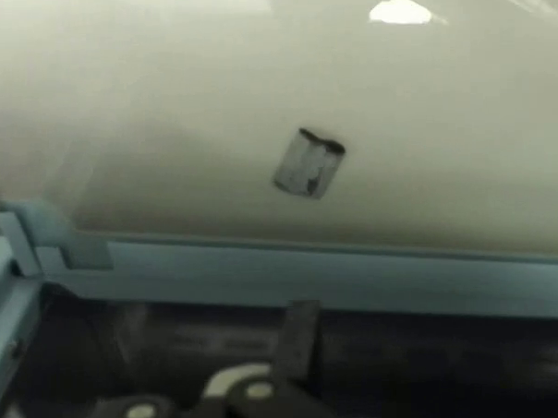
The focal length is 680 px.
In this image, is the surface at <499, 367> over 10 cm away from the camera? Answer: Yep.
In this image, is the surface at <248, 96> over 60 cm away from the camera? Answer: Nope.
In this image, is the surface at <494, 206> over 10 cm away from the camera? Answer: Yep.
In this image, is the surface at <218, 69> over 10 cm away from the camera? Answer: Yep.
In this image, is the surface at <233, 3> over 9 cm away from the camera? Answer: Yep.
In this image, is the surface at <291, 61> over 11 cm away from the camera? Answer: Yep.
